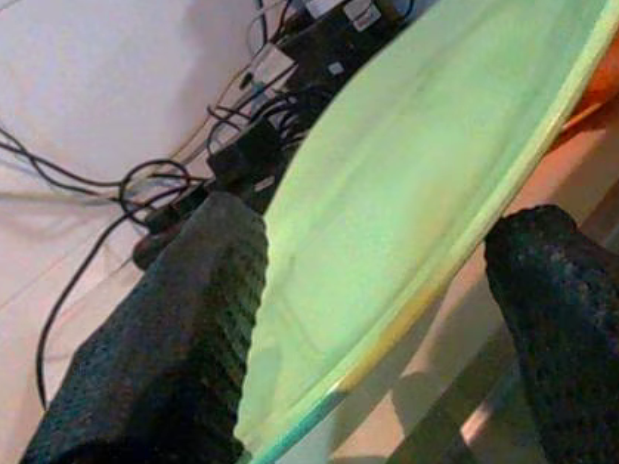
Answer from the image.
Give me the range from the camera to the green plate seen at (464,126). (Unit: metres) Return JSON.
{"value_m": 0.169}

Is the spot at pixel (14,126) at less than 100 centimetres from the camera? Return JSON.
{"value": true}

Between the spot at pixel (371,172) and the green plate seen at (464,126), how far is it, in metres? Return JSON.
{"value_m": 0.059}

